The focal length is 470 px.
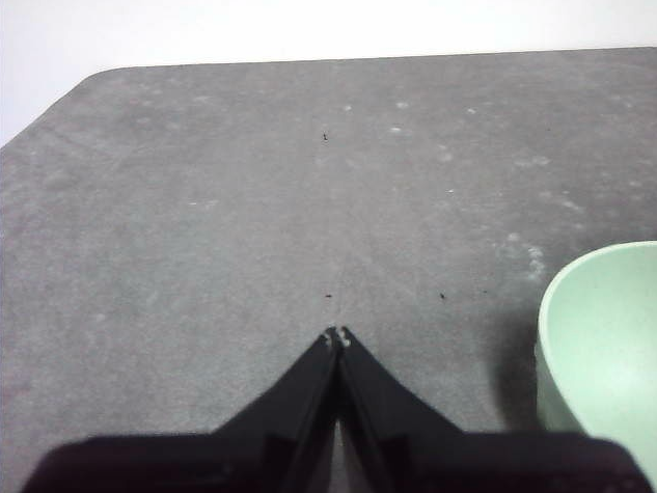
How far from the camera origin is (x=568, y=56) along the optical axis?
69.6 centimetres

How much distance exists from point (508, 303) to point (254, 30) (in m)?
0.595

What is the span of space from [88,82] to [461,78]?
1.745ft

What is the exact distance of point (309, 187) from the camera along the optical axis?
1.387 ft

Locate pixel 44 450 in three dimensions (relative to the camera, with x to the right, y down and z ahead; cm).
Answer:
(-13.7, 9.9, 23.1)

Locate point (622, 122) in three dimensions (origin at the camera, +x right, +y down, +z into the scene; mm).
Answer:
(315, -132, 502)

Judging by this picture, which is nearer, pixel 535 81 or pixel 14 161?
pixel 14 161

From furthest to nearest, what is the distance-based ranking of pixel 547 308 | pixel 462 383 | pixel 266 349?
pixel 266 349 > pixel 462 383 > pixel 547 308

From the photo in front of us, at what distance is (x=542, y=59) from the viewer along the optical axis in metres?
0.692

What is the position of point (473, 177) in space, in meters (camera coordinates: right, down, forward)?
(0.131, -0.062, 0.423)

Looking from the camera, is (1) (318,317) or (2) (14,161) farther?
(2) (14,161)

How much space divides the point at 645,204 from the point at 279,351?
1.038ft

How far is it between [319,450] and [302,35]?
71.9 centimetres

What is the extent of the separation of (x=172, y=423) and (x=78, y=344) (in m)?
0.090

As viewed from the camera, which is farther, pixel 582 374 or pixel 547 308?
pixel 582 374

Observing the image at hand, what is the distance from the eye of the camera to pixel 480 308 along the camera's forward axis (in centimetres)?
29.3

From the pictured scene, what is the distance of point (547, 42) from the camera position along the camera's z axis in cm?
72.3

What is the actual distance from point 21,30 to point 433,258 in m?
0.726

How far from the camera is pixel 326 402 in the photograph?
104 mm

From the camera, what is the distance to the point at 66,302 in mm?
314

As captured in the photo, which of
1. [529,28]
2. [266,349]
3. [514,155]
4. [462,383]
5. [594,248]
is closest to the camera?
[462,383]

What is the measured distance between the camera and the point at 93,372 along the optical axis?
268mm

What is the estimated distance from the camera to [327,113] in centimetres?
56.1
